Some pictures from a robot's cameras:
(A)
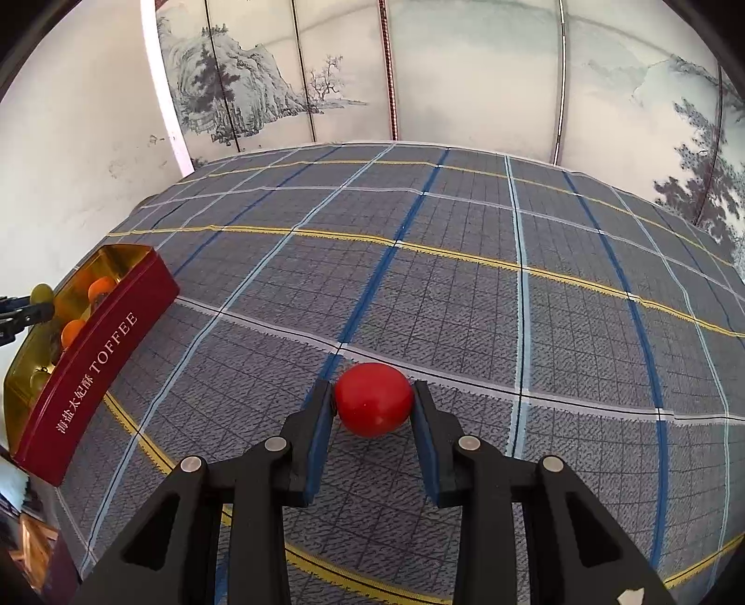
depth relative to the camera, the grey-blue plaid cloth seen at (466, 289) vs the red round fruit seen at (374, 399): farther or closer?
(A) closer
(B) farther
B
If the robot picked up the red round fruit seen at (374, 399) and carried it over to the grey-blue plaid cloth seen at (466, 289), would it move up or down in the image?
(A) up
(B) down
A
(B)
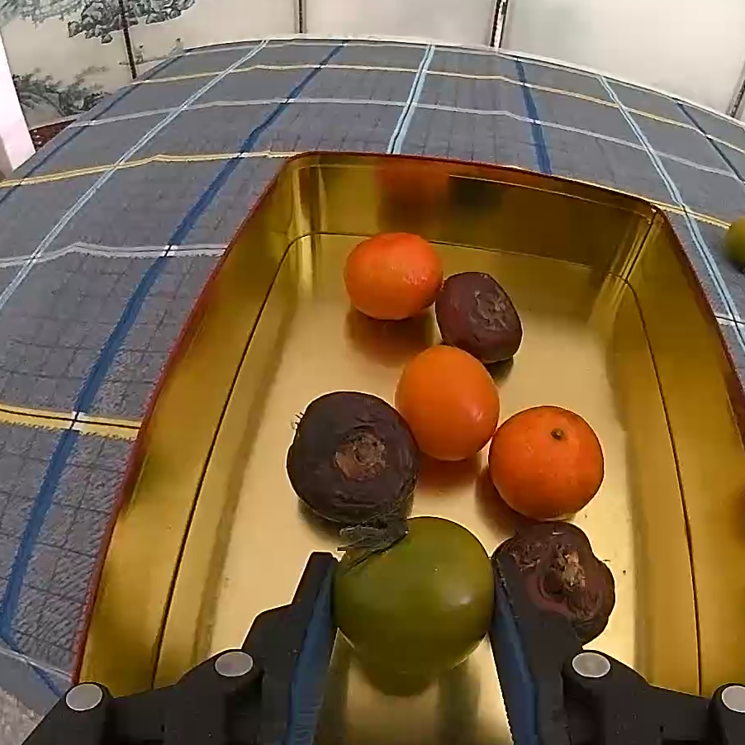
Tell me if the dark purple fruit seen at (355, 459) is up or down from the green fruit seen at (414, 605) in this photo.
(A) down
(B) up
B
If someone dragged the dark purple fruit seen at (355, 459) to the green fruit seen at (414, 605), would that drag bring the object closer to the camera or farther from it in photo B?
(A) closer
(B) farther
A
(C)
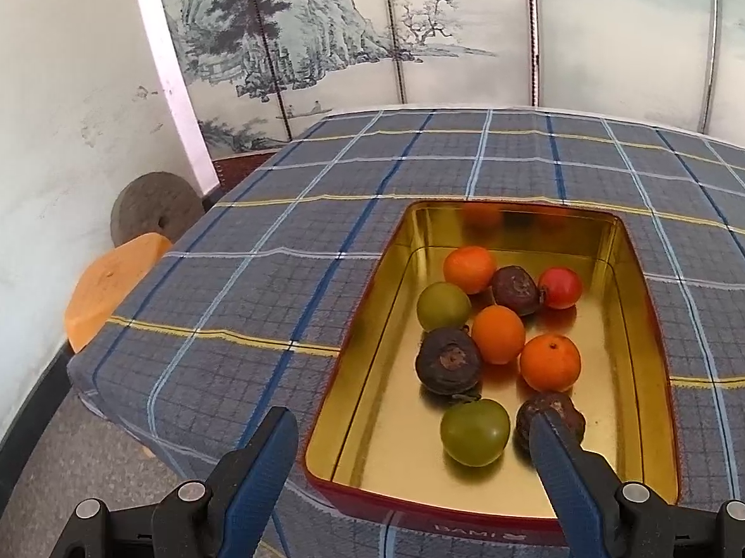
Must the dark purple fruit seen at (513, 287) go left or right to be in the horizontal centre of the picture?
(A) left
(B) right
A
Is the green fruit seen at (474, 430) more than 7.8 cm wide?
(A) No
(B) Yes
A
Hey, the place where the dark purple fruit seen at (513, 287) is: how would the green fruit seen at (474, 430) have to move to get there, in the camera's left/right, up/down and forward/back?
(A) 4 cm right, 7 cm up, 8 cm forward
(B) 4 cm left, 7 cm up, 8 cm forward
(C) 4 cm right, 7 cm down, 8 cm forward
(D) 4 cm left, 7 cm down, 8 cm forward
A
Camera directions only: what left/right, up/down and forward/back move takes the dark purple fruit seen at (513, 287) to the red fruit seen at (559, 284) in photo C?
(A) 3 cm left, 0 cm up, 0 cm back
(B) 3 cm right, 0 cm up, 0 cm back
B
